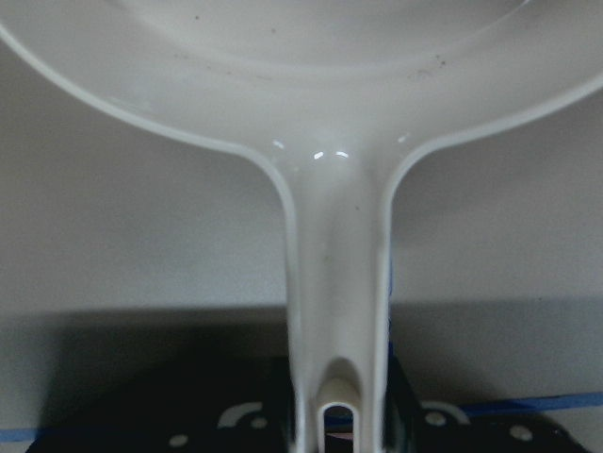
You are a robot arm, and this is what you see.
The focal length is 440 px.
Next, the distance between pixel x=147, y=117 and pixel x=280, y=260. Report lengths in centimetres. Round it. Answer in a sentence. distance from pixel x=147, y=117 to pixel x=280, y=260 is roughly 8 cm
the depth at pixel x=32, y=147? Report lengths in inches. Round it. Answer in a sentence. The camera is separated from pixel x=32, y=147 by 7 in.
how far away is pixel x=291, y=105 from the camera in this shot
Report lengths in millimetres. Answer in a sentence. In camera coordinates, pixel x=291, y=105 has a depth of 167 mm.
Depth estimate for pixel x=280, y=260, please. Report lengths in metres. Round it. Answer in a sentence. In camera coordinates, pixel x=280, y=260 has a depth of 0.20 m.
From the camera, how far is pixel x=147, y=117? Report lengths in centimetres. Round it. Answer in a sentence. Pixel x=147, y=117 is at a depth of 17 cm.
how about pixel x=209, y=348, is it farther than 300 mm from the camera no
